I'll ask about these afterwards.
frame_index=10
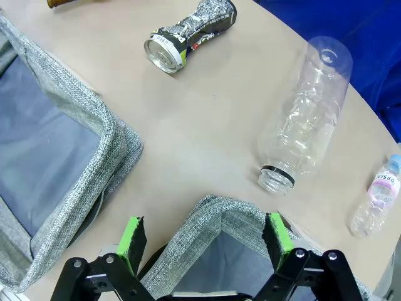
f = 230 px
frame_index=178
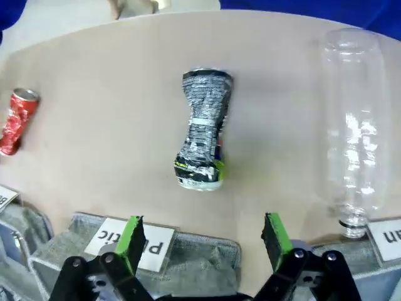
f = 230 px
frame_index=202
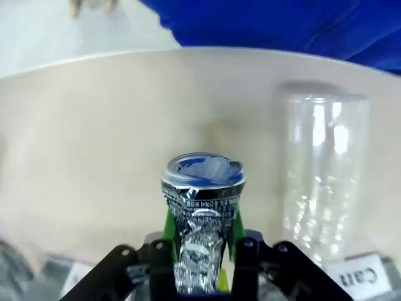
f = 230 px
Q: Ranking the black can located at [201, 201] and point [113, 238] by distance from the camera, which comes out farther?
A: The more distant is point [113, 238].
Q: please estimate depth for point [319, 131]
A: Somewhere near 232 millimetres.
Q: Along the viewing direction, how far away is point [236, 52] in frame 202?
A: Roughly 219 millimetres.
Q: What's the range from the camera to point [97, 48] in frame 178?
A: Close to 290 millimetres.
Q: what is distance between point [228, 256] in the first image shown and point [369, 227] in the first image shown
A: 261 millimetres
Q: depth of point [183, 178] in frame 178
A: About 241 millimetres from the camera.
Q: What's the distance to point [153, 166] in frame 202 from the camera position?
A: Roughly 253 millimetres.
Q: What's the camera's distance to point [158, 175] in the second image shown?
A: 299 millimetres from the camera.
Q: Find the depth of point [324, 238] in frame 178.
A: Looks like 270 millimetres.
